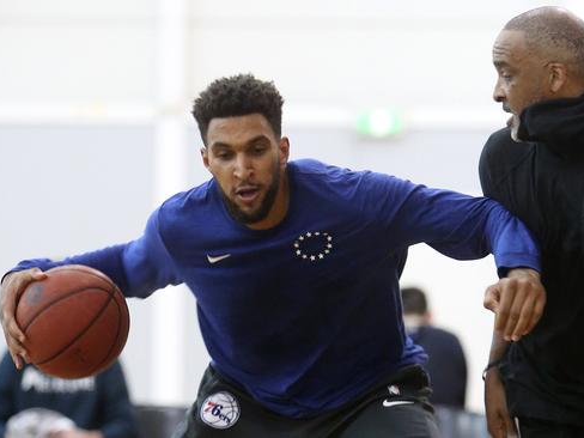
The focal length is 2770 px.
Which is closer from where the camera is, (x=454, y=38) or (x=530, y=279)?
(x=530, y=279)

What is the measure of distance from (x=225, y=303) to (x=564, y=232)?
1529 mm

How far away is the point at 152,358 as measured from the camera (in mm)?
26116

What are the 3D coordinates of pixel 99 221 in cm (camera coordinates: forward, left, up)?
(2646, 183, -3)

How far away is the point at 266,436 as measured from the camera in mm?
9672

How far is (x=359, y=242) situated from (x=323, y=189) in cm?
25

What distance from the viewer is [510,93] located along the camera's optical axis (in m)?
8.74

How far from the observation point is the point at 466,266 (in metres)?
25.9

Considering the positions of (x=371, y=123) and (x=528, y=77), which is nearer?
(x=528, y=77)

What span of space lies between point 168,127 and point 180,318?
6.13ft

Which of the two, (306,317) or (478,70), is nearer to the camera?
(306,317)

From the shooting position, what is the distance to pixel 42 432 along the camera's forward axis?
560 inches

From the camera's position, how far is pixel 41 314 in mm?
9786

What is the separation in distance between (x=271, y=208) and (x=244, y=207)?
124 millimetres

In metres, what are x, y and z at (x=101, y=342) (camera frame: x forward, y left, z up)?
(10.07, 0.69, -0.45)

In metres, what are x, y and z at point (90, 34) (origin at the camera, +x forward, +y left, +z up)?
(26.76, 1.95, 1.79)

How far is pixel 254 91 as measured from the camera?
970 centimetres

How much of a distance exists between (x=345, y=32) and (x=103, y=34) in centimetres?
234

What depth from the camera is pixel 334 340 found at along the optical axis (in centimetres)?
965

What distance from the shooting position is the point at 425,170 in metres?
26.4

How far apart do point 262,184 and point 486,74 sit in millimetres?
17141
